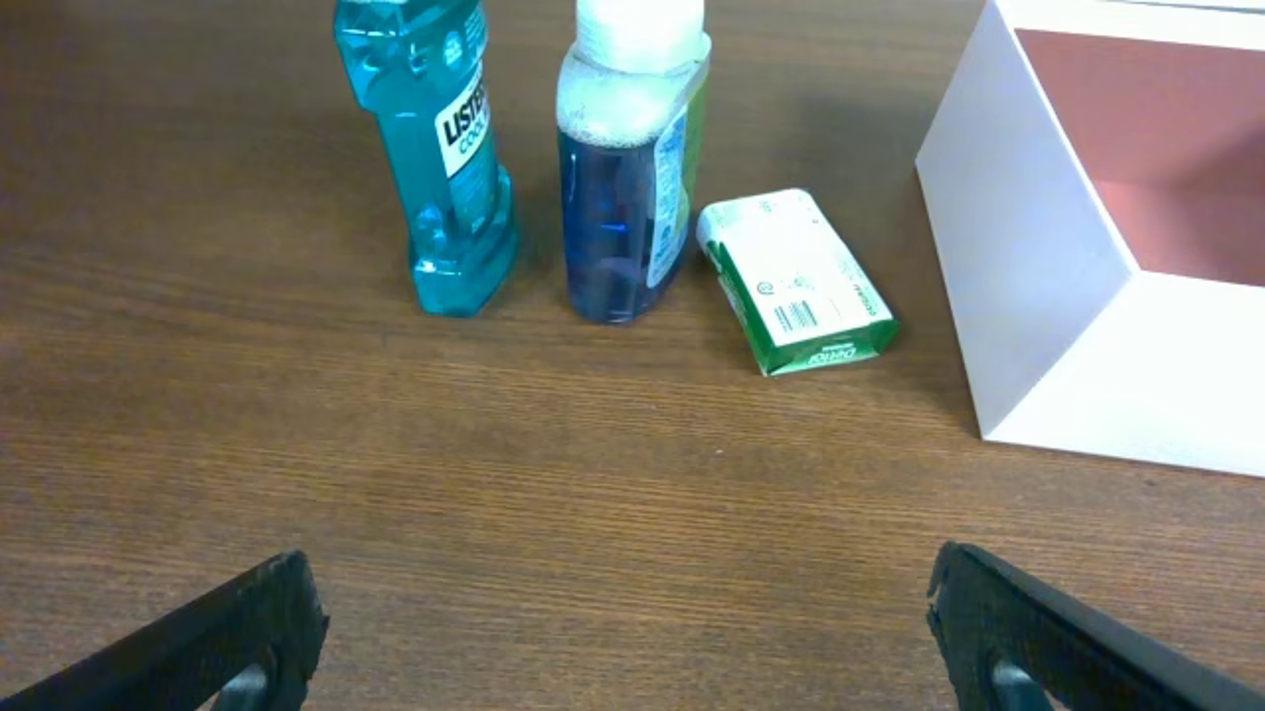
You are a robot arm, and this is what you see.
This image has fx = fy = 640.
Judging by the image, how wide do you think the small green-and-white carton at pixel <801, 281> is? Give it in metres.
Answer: approx. 0.058 metres
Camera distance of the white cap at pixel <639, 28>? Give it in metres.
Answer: approx. 0.201 metres
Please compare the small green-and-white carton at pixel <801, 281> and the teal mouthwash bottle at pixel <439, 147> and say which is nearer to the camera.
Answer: the teal mouthwash bottle
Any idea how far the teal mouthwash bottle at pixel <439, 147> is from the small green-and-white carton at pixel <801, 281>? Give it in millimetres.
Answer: approx. 150 millimetres
